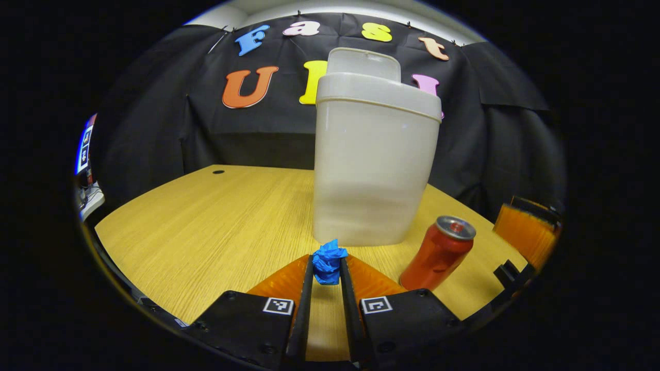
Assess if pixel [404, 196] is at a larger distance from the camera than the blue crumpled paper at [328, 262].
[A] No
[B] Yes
B
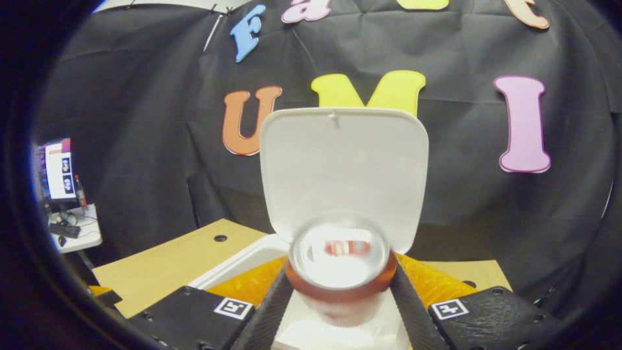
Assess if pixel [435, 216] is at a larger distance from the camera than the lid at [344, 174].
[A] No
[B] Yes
B
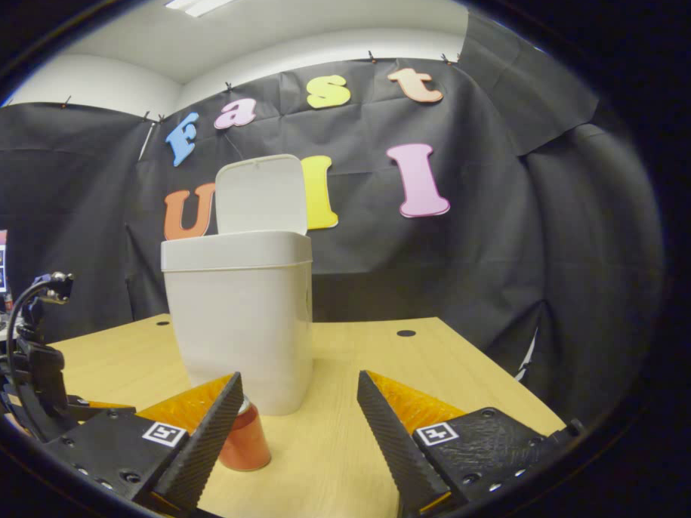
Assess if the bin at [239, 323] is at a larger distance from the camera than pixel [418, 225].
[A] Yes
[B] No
B
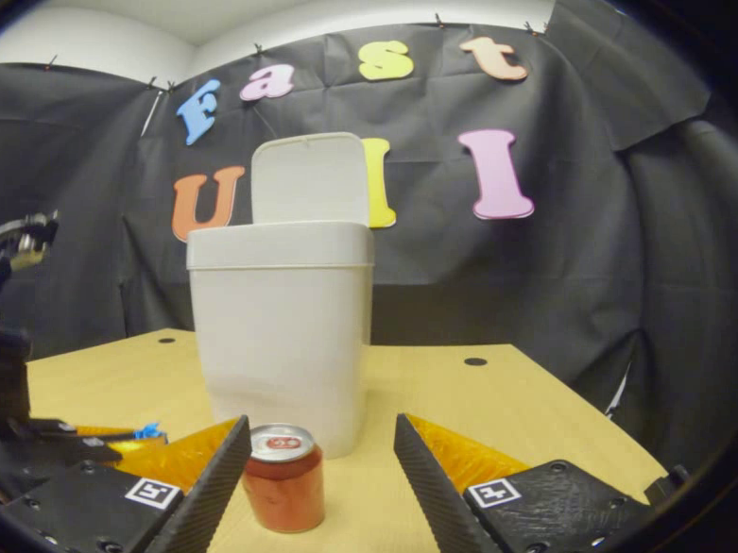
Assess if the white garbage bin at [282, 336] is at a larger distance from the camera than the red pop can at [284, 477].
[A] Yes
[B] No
A
